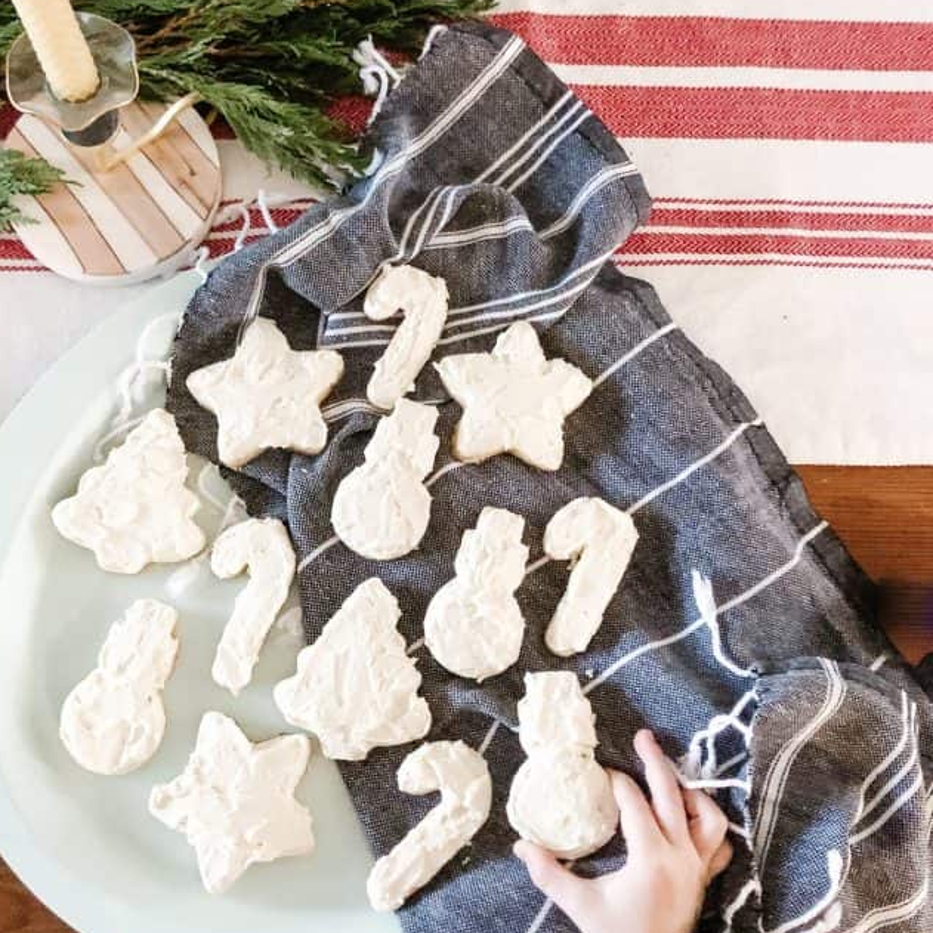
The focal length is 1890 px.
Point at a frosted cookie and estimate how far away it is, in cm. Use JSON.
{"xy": [237, 800], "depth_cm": 82.2}
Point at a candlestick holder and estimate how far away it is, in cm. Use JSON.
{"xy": [110, 169], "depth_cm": 90.5}
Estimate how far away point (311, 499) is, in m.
0.854
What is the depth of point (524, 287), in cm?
88.2
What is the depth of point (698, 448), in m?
0.862
